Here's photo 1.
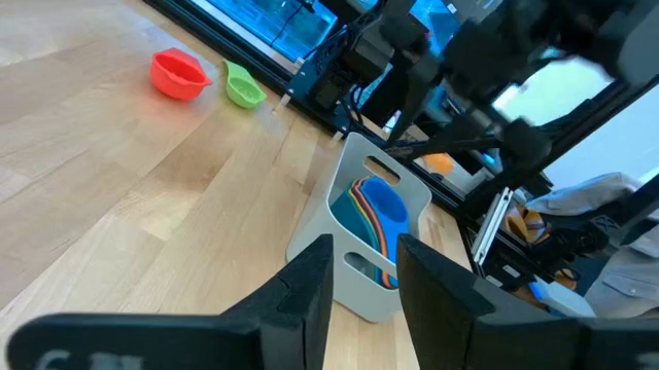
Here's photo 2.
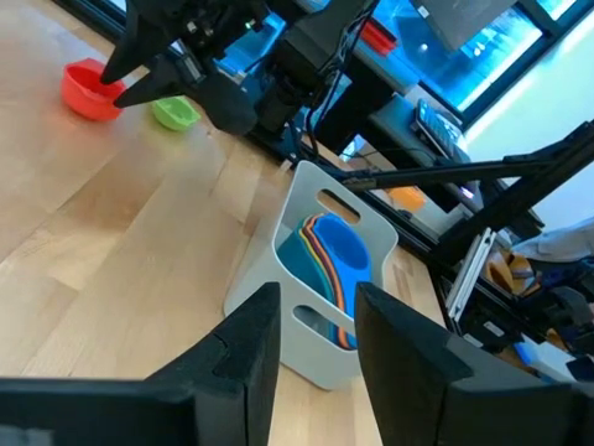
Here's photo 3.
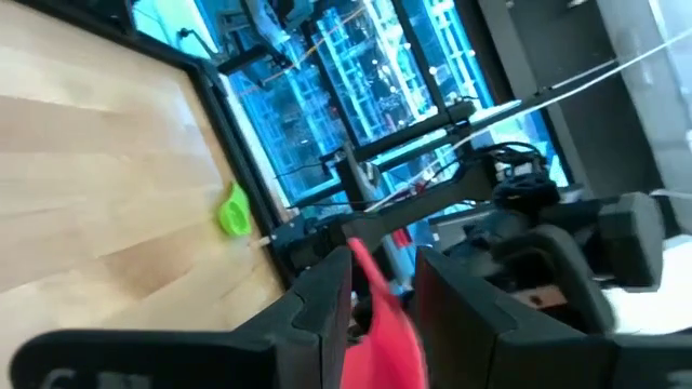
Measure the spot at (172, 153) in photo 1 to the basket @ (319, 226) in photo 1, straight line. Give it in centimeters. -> The vector from the spot at (172, 153) in photo 1 to the basket @ (319, 226) in photo 1 has a length of 16.4 centimeters.
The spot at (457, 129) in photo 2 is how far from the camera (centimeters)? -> The spot at (457, 129) in photo 2 has a depth from the camera of 331.4 centimeters.
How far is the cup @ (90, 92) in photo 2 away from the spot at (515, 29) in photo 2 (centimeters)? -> The distance separating the cup @ (90, 92) in photo 2 and the spot at (515, 29) in photo 2 is roughly 347.5 centimeters.
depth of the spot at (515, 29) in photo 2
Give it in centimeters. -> The depth at the spot at (515, 29) in photo 2 is 302.3 centimeters.
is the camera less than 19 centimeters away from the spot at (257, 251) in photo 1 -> no
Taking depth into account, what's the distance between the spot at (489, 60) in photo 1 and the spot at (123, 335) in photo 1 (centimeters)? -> The estimated distance from the spot at (123, 335) in photo 1 to the spot at (489, 60) in photo 1 is 33.6 centimeters.
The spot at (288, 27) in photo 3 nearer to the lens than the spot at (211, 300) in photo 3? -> no
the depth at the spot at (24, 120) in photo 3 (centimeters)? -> The spot at (24, 120) in photo 3 sits 27.2 centimeters from the camera.
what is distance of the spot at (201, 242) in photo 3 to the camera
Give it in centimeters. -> The distance from the camera to the spot at (201, 242) in photo 3 is 42.7 centimeters.
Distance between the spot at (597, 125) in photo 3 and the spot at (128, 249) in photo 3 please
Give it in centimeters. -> A straight line from the spot at (597, 125) in photo 3 to the spot at (128, 249) in photo 3 would be 360.2 centimeters long.
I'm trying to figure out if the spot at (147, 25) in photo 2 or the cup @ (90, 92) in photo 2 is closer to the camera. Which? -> Of the cup @ (90, 92) in photo 2 and the spot at (147, 25) in photo 2, the one nearer the lens is the spot at (147, 25) in photo 2.
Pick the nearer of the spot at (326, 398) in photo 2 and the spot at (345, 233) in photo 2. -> Between the spot at (326, 398) in photo 2 and the spot at (345, 233) in photo 2, the one more in the foreground is the spot at (326, 398) in photo 2.
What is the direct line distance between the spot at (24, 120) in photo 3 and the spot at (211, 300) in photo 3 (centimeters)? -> Measured in 3D, the distance from the spot at (24, 120) in photo 3 to the spot at (211, 300) in photo 3 is 23.9 centimeters.
